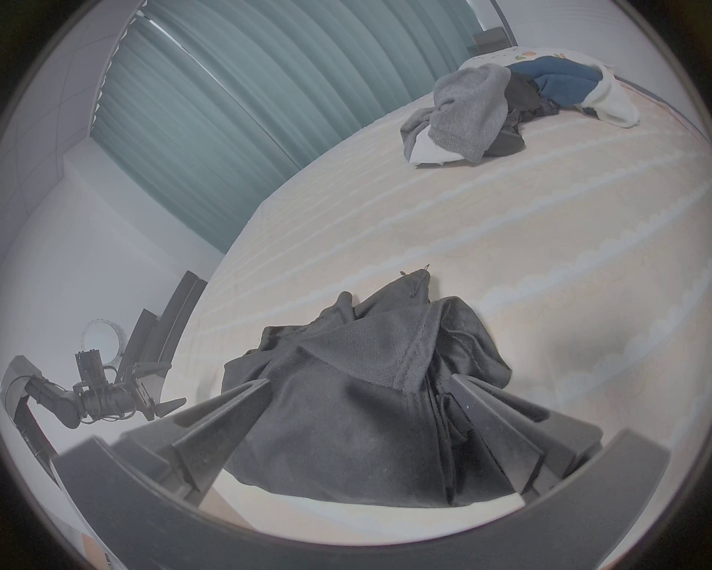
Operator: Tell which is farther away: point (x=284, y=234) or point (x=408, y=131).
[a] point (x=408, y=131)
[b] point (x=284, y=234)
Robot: [b]
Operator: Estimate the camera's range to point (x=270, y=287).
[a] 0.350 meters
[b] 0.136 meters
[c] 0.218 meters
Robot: [a]
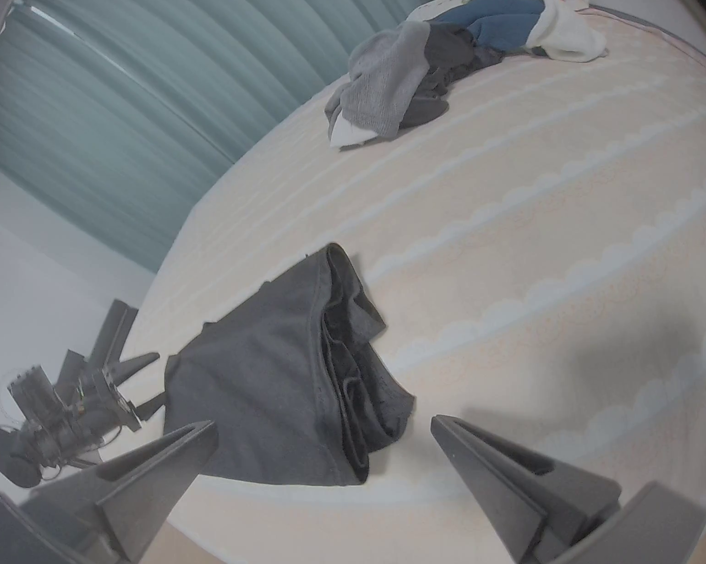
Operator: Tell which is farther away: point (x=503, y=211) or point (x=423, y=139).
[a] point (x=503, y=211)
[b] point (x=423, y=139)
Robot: [b]
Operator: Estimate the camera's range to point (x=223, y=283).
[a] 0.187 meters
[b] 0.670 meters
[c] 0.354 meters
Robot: [c]
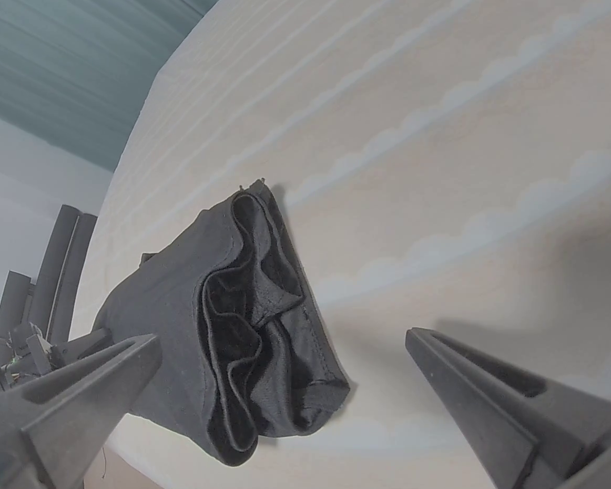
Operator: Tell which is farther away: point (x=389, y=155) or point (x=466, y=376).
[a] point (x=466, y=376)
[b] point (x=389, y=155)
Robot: [b]
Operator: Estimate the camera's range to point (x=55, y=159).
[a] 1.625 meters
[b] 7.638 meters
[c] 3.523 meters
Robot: [a]
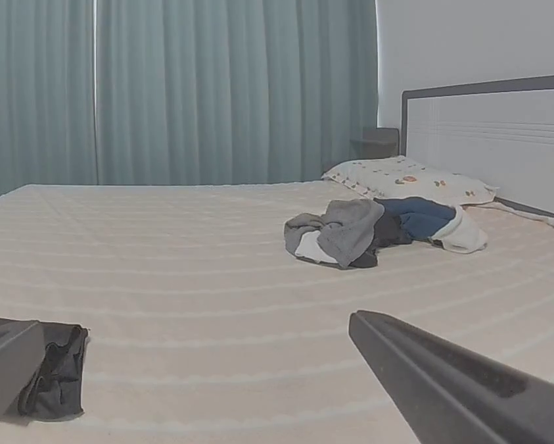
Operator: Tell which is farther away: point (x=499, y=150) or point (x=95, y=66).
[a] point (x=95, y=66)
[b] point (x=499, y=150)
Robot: [a]
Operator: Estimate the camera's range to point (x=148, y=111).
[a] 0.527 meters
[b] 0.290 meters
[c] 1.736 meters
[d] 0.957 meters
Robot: [c]
